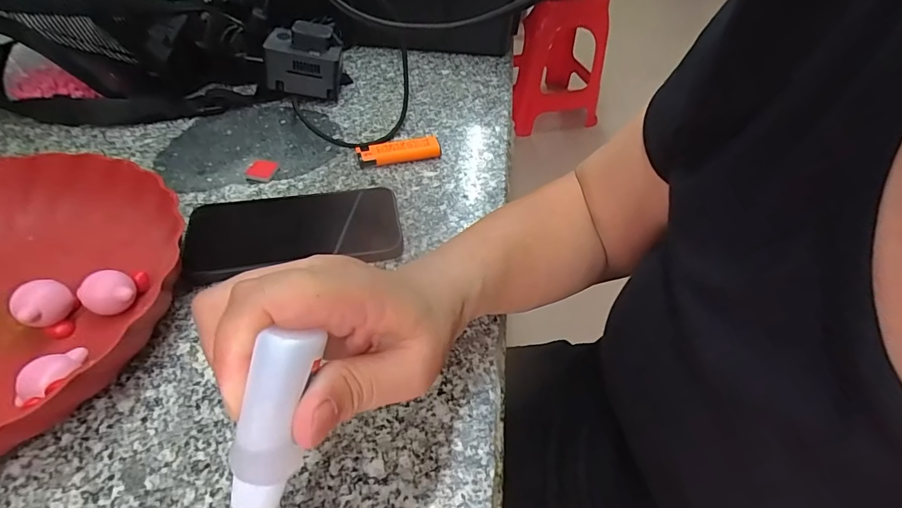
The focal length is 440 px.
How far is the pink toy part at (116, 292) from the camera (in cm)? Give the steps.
Edge pixels: (76, 290), (146, 289)
True size ~ 4.7 cm
Size in pixels = sqrt((146 - 76)**2 + (290 - 289)**2) = 70 px
Distance = focal length * true size / size in pixels = 440 * 4.7 / 70 = 29.5 cm
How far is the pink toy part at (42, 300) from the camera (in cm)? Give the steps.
Edge pixels: (8, 303), (76, 303)
True size ~ 4.3 cm
Size in pixels = 76 - 8 = 68 px
Distance = focal length * true size / size in pixels = 440 * 4.3 / 68 = 27.8 cm
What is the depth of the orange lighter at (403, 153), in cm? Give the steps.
Edge pixels: (358, 158), (440, 146)
True size ~ 8.1 cm
Size in pixels = sqrt((440 - 358)**2 + (158 - 146)**2) = 83 px
Distance = focal length * true size / size in pixels = 440 * 8.1 / 83 = 42.9 cm
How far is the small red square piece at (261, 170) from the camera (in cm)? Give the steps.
Edge pixels: (246, 169), (276, 171)
True size ~ 2.8 cm
Size in pixels = sqrt((276 - 246)**2 + (171 - 169)**2) = 30 px
Distance = focal length * true size / size in pixels = 440 * 2.8 / 30 = 41.1 cm
